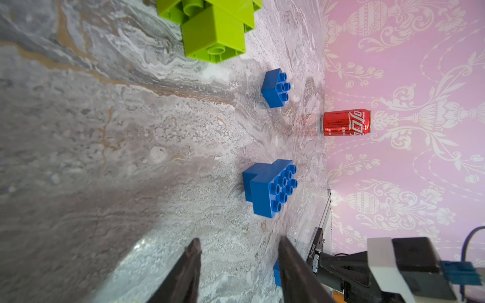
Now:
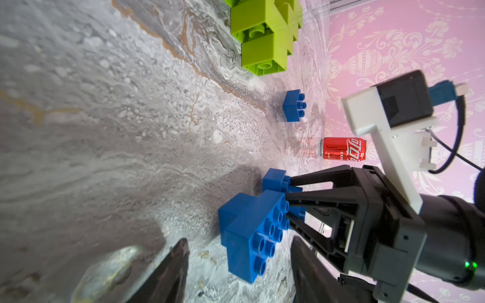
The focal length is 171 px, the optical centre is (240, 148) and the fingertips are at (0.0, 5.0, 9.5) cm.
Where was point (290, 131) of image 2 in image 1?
[276, 118]
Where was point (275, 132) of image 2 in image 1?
[254, 124]
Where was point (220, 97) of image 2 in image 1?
[154, 104]
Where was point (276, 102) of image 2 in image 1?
[250, 89]
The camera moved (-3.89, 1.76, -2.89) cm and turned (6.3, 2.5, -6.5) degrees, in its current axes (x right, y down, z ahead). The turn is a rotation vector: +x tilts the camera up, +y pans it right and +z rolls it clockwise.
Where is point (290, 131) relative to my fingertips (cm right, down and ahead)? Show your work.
Match in image 1: (276, 118)
Lens distortion: small
Corrected for the turn = (276, 118) rotated by (-6.3, -2.5, 6.5) degrees = (270, 141)
Disparity in x = 270 - 290 = -20 px
Pixels from centre = 270 - 240 = 30 px
Depth = (focal length * move right - pixels from centre * move ahead) / disparity = (171 * (-3.89) - 30 * (-2.89)) / (-20) = (-665.19 - (-86.7)) / (-20) = -578.49 / (-20) = 28.9 cm
Right of the camera ~ 8.5 cm
Down from the camera ~ -2.7 cm
Offset = (right, down, depth) - fingertips = (8.5, -2.7, 28.9) - (0.0, 5.0, 9.5) = (8.5, -7.7, 19.4) cm
Between the fingers? no
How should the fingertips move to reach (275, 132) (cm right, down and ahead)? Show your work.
Match in image 1: (254, 124)
Lens distortion: small
Corrected for the turn = (254, 124) rotated by (-6.3, -2.5, 6.5) degrees = (248, 144)
Disparity in x = 248 - 275 = -27 px
Pixels from centre = 248 - 240 = 8 px
Depth = (focal length * move right - pixels from centre * move ahead) / disparity = (171 * (-3.89) - 8 * (-2.89)) / (-27) = (-665.19 - (-23.12)) / (-27) = -642.07 / (-27) = 23.8 cm
Right of the camera = (x - centre x) * depth / focal length = (275 - 240) * 23.8 / 171 = 4.9 cm
Down from the camera = (y - centre y) * depth / focal length = (132 - 148) * 23.8 / 171 = -2.2 cm
Offset = (right, down, depth) - fingertips = (4.9, -2.2, 23.8) - (0.0, 5.0, 9.5) = (4.9, -7.2, 14.3) cm
Between the fingers? no
